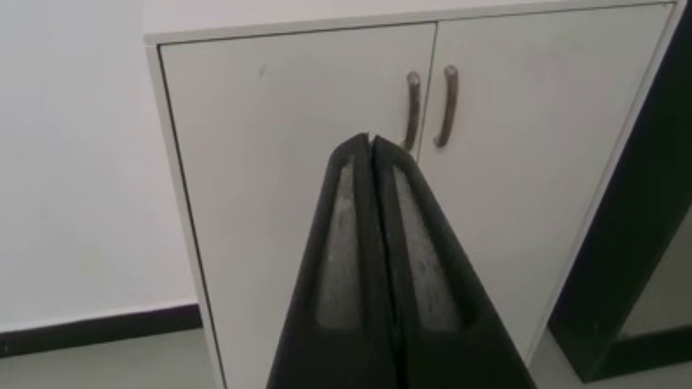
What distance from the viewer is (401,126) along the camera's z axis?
0.550 metres

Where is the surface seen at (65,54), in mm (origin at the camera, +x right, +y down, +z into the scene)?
(-356, -177, 706)

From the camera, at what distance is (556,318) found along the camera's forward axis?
1.109m

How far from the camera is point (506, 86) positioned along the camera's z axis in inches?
21.85

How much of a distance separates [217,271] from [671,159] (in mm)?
616

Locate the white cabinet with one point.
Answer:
[413,86]

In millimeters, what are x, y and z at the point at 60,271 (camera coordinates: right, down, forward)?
(-479, 128, 941)

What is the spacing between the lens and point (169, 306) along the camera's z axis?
1063 millimetres

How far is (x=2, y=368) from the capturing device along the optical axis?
1.014m

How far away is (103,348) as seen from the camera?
1053 millimetres

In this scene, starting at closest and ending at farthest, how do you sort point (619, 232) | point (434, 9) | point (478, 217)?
point (434, 9)
point (478, 217)
point (619, 232)

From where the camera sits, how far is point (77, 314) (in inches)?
40.19

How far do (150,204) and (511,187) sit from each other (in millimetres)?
550

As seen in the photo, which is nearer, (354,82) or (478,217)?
(354,82)

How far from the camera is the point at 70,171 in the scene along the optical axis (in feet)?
2.686

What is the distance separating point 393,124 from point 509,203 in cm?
20.6

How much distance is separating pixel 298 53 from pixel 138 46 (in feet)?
1.138

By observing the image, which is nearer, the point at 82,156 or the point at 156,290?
the point at 82,156
